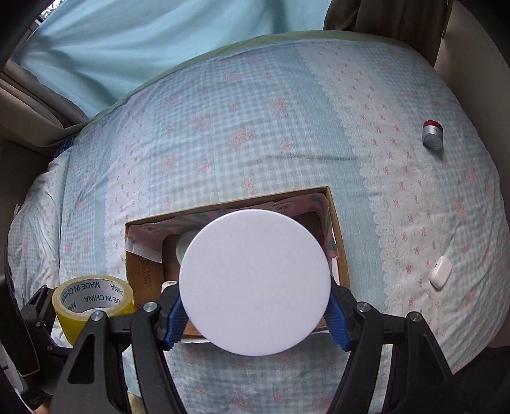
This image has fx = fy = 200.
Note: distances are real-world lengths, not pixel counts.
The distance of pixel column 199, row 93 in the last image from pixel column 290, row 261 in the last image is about 0.49 metres.
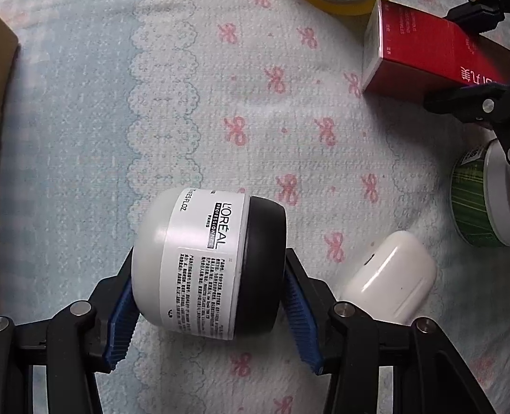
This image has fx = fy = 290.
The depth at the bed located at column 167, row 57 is 0.14 metres.
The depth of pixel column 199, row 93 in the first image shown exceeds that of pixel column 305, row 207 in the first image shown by 0.13 metres.
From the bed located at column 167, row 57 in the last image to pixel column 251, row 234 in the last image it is 0.11 metres.
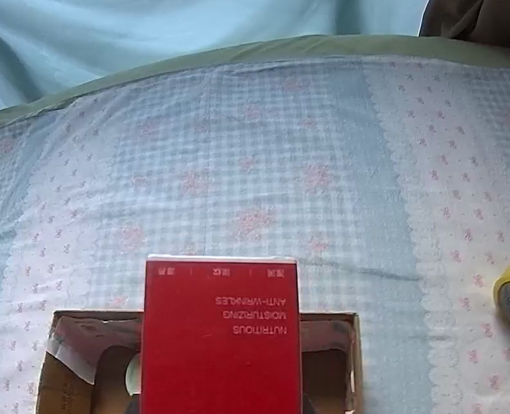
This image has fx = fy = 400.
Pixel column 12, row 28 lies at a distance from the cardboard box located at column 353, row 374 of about 1.11 metres.
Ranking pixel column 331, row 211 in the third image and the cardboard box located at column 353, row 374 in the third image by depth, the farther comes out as pixel column 331, row 211 in the third image.
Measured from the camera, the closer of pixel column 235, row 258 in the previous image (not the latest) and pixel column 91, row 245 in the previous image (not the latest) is pixel column 235, row 258 in the previous image (not the latest).
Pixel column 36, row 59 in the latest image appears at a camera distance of 0.95 metres.
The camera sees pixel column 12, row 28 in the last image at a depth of 0.85 metres.
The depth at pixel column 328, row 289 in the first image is 0.08 metres.
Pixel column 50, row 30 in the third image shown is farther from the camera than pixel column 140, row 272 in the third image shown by 0.39 metres.
